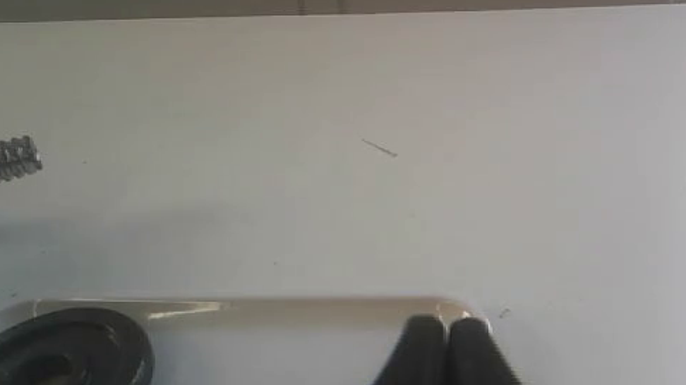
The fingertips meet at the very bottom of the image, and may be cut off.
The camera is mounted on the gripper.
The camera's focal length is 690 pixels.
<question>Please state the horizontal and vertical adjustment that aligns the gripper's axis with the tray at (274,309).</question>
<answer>Left: 9.1 centimetres, then down: 12.8 centimetres.</answer>
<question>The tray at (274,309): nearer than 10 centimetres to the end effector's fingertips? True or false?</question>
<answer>False.</answer>
